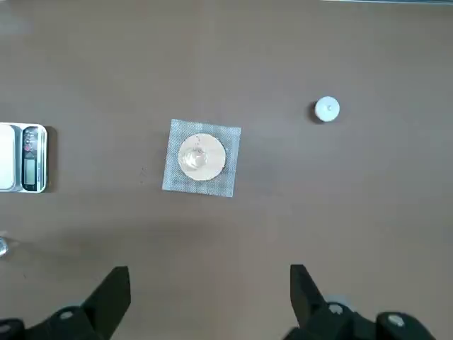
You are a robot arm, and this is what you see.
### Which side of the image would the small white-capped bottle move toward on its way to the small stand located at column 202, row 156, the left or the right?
left

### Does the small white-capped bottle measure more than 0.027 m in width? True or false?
true

